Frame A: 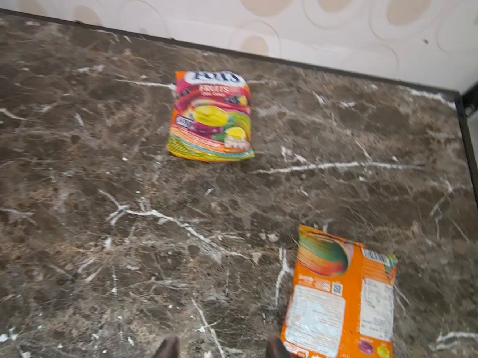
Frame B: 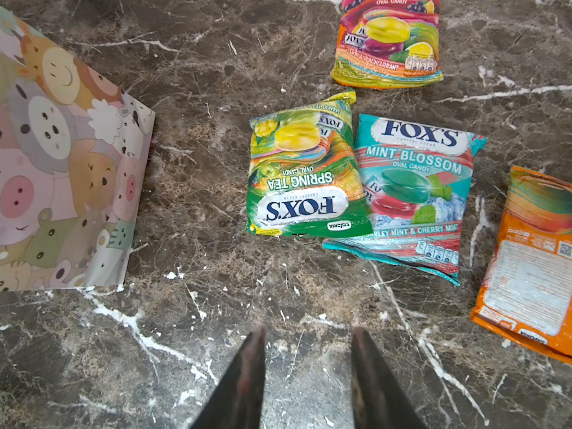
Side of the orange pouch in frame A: right.
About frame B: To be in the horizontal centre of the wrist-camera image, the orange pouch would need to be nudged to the left.
